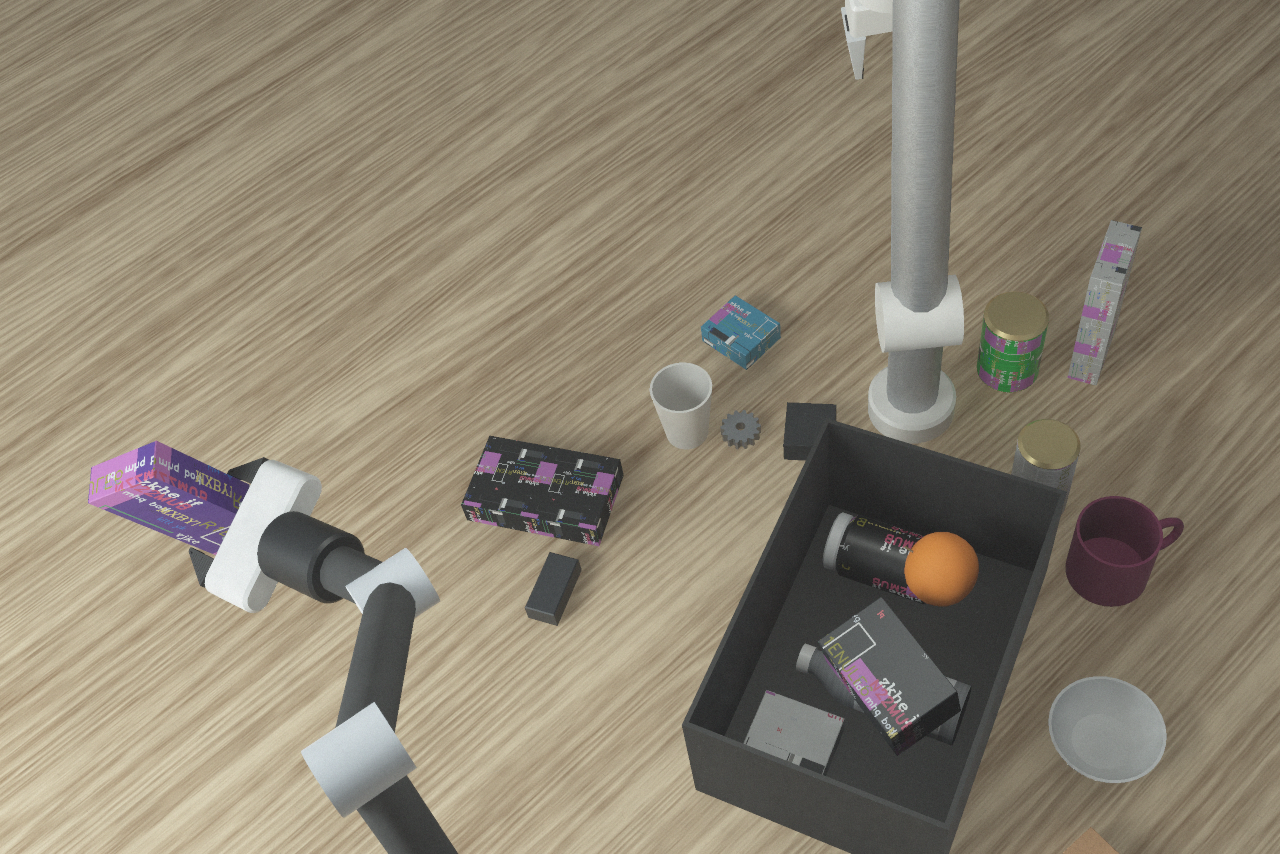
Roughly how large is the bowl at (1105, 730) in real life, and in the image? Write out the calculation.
Actual size ≈ 10.6 cm
Edge pixels: (1084, 775), (1129, 684)
Size in pixels = √((1129 - 1084)² + (775 - 684)²) = 102 px
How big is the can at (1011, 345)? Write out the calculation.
Actual size ≈ 12.2 cm
Edge pixels: (1004, 391), (1020, 292)
Size in pixels = √((1020 - 1004)² + (391 - 292)²) = 100 px
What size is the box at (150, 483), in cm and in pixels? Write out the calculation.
Actual size ≈ 12.8 cm
Edge pixels: (100, 463), (234, 517)
Size in pixels = √((234 - 100)² + (517 - 463)²) = 144 px
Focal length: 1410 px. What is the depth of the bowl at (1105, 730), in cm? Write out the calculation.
Depth = focal length × actual size / size in pixels = 1410 × 10.6 / 102 = 146.5 cm
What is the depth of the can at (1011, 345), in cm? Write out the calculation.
Depth = focal length × actual size / size in pixels = 1410 × 12.2 / 100 = 172.0 cm
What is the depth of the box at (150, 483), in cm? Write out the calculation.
Depth = focal length × actual size / size in pixels = 1410 × 12.8 / 144 = 125.3 cm
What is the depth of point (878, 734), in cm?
148.0
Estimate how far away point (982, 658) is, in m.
1.516
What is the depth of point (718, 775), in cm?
140.2
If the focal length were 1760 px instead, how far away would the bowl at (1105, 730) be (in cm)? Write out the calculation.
Depth = focal length × actual size / size in pixels = 1760 × 10.6 / 102 = 182.9 cm
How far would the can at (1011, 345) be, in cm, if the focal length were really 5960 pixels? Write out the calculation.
Depth = focal length × actual size / size in pixels = 5960 × 12.2 / 100 = 727.1 cm
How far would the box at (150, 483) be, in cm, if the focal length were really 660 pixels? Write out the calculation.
Depth = focal length × actual size / size in pixels = 660 × 12.8 / 144 = 58.7 cm
